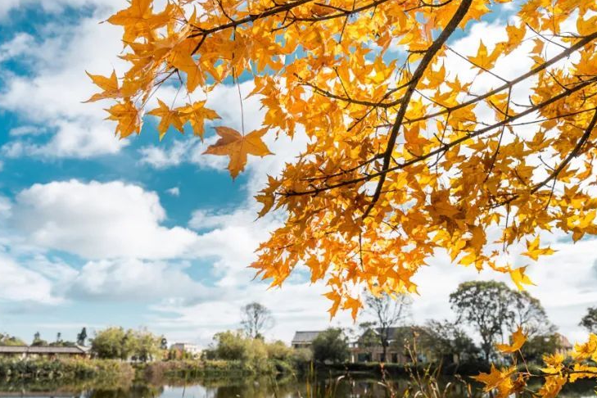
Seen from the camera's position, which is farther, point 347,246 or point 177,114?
point 347,246

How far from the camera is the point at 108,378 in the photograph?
24735 millimetres

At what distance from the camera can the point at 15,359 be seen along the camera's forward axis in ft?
84.8

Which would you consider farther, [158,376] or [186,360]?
[186,360]

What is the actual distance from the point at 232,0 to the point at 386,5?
2.19 ft

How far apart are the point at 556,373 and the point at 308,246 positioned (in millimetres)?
671

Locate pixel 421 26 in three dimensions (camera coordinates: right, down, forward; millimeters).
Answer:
(344, -483, 1261)

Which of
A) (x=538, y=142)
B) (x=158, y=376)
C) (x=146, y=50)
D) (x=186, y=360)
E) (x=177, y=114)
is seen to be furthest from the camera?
(x=186, y=360)

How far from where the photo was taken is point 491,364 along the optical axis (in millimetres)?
910

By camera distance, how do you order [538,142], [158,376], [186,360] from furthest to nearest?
[186,360] → [158,376] → [538,142]

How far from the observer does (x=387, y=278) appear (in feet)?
4.27

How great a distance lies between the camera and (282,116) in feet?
3.93

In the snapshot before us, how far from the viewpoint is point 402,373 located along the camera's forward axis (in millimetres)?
22950

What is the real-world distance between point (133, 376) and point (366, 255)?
29.4m

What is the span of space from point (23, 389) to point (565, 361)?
24.8 metres

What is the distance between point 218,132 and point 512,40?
0.87 meters

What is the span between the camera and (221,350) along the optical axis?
107 ft

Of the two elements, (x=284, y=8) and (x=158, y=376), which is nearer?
(x=284, y=8)

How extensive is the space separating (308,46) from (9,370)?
104 feet

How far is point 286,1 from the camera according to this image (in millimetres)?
957

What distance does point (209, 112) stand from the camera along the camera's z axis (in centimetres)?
89

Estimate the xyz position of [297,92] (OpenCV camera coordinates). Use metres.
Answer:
(-0.01, -0.30, 1.24)

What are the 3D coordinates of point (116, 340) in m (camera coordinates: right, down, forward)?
(-15.48, 12.02, 34.21)
